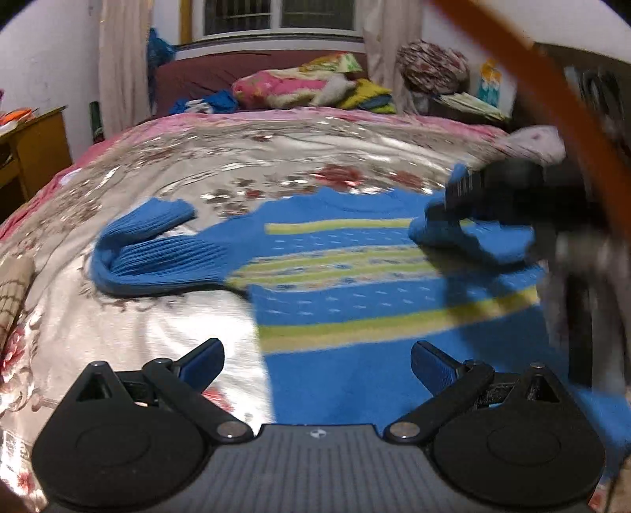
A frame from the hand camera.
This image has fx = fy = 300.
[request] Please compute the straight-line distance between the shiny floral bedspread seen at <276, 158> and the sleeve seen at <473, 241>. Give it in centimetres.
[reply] My estimate is 41 cm.
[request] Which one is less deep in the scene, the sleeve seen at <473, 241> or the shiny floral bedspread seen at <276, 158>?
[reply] The nearer one is the sleeve.
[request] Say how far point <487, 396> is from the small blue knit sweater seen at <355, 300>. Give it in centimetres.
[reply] I'd say 17 cm.
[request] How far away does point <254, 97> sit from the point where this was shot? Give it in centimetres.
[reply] 147 cm or so.
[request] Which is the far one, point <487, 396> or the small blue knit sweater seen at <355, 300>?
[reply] The small blue knit sweater seen at <355, 300> is further away.
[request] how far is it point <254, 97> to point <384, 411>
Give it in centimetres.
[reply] approx 176 cm
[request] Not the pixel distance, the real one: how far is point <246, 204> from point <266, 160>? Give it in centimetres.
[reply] About 19 cm apart.
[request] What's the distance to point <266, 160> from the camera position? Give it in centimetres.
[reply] 54 cm.
